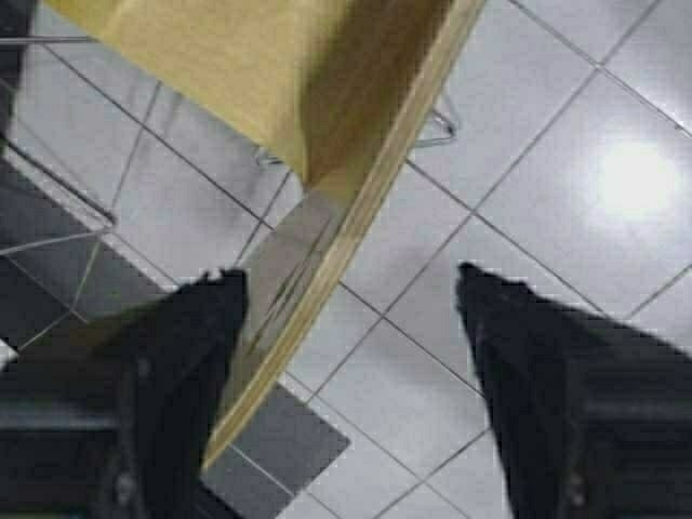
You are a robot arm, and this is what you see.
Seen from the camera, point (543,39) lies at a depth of 93.7 centimeters.
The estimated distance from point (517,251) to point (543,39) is 32.9 centimeters.
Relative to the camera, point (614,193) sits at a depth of 99.7 centimeters.
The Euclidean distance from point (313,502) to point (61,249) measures 78.4 centimeters.
